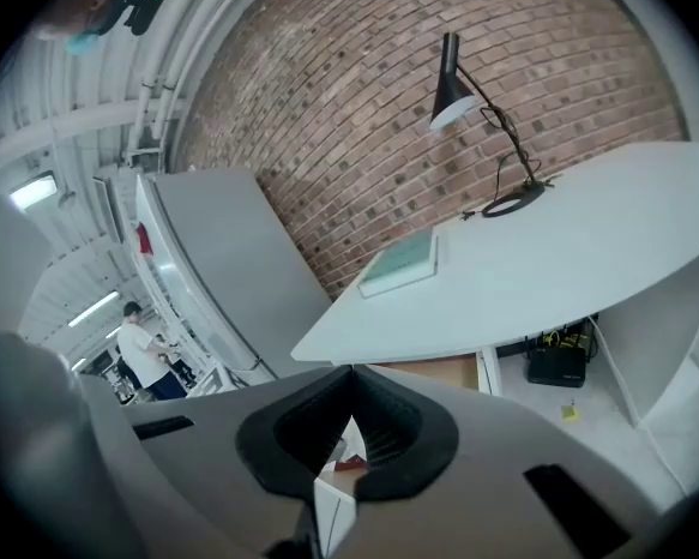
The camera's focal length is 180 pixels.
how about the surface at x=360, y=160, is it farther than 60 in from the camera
no

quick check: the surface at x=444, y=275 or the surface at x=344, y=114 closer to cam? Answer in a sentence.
When the surface at x=444, y=275 and the surface at x=344, y=114 are compared by distance to the camera, the closer is the surface at x=444, y=275.

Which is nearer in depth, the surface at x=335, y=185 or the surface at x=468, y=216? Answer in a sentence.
The nearer to the camera, of the surface at x=335, y=185 and the surface at x=468, y=216, is the surface at x=468, y=216.

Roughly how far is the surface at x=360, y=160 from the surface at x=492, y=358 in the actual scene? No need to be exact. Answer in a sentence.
The straight-line distance between the surface at x=360, y=160 and the surface at x=492, y=358 is 29 in.

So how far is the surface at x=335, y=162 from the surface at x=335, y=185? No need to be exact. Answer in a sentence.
In the real scene, the surface at x=335, y=162 and the surface at x=335, y=185 are separated by 4 in, point to point.

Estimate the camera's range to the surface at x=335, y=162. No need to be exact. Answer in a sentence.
The distance from the camera to the surface at x=335, y=162 is 27 in.

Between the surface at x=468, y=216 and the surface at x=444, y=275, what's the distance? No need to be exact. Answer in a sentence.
The 3D distance between the surface at x=468, y=216 and the surface at x=444, y=275 comes to 12 in.

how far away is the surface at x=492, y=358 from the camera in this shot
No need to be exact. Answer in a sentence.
The surface at x=492, y=358 lies at roughly 8 in from the camera.

